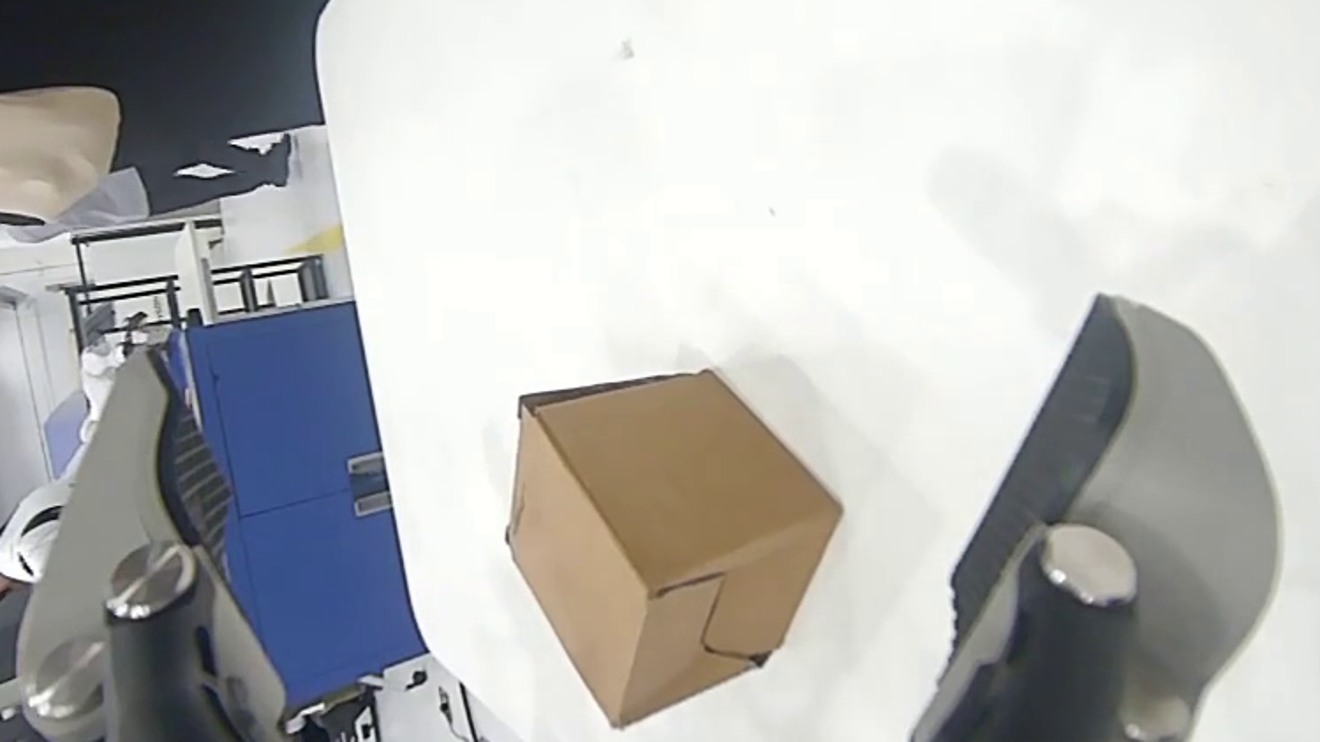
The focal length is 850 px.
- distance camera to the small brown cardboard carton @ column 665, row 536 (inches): 10
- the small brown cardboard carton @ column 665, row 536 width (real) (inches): 4
